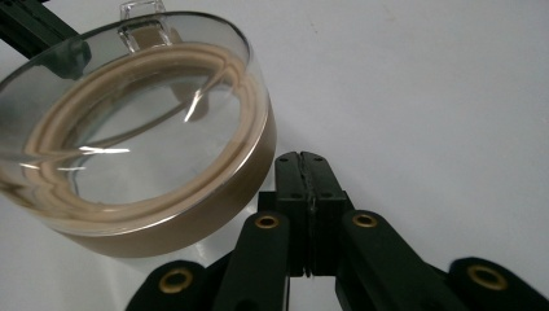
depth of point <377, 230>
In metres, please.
It's 0.066 metres away.
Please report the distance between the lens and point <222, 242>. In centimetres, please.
15.8 centimetres.
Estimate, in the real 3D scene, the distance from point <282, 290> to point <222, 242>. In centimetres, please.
It comes to 11.5 centimetres.
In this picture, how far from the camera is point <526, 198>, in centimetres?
Roughly 15.5 centimetres from the viewpoint.
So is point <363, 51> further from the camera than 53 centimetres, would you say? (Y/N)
N.
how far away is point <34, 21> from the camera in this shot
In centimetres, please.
The camera is 14.6 centimetres from point <34, 21>.
